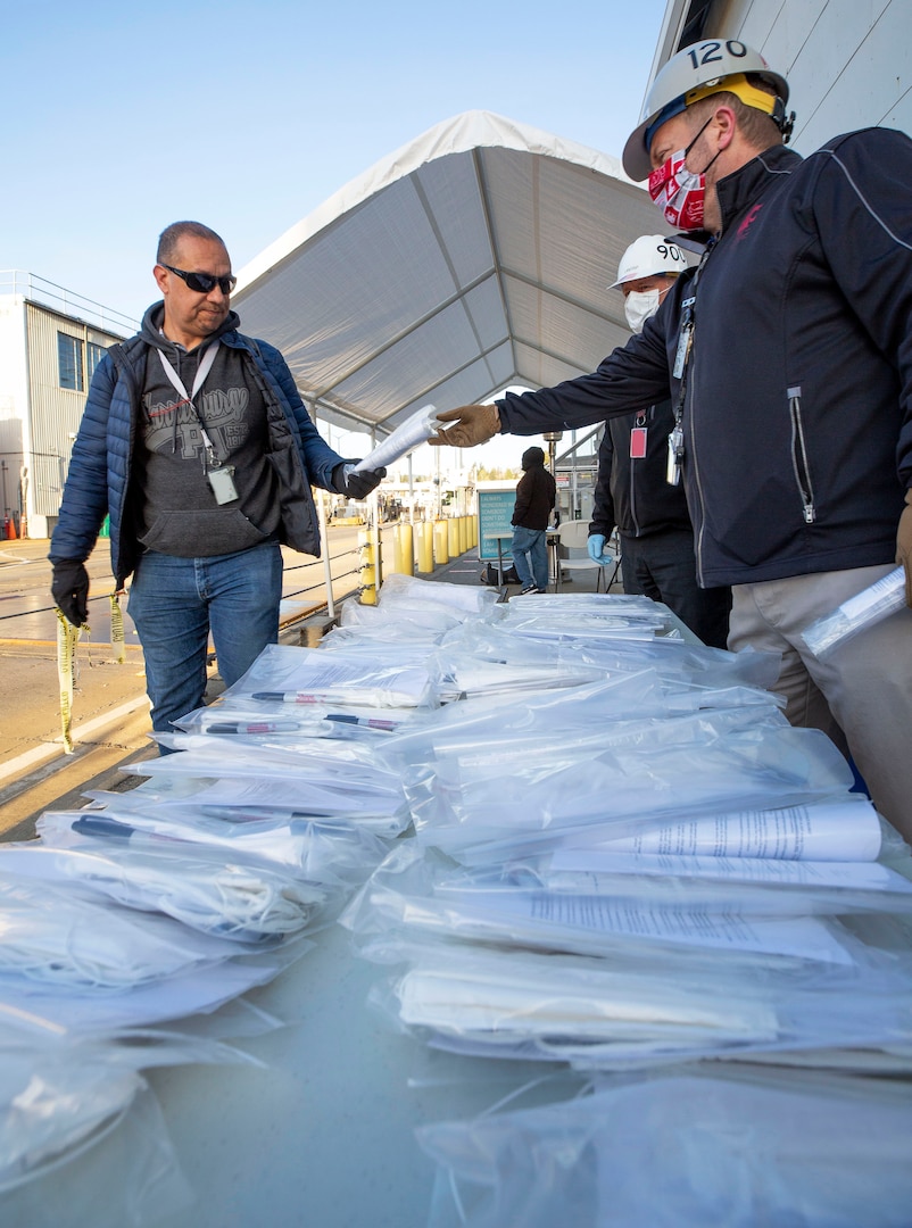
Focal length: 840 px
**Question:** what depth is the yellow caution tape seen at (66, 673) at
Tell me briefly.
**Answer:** 6 ft or so.

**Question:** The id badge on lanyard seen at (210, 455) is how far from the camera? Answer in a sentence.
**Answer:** It's about 6 ft away.

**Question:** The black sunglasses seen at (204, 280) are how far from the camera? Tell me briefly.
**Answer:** About 6 ft from the camera.

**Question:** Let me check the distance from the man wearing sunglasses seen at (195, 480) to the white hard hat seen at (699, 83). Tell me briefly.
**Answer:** Close to 4 ft.

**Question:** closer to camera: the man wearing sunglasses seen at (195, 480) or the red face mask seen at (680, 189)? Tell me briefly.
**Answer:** The red face mask, by the look of it.

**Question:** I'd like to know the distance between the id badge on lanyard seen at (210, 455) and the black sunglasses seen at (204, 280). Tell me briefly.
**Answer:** 1 ft

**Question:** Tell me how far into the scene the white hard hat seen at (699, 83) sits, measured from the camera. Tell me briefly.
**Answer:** About 4 ft from the camera.

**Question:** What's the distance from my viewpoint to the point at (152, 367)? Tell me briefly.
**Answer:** Looks like 6 ft.

